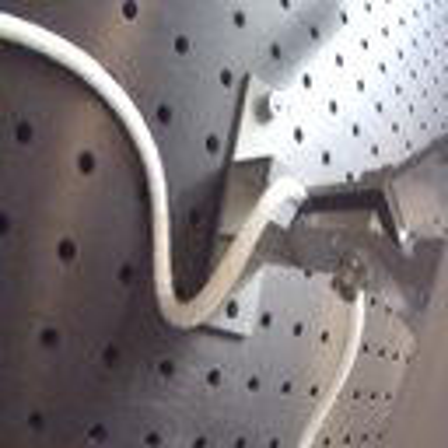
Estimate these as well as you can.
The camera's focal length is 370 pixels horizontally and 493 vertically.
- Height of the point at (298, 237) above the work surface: 39 millimeters
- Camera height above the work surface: 132 millimeters
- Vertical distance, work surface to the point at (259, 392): 0 millimeters
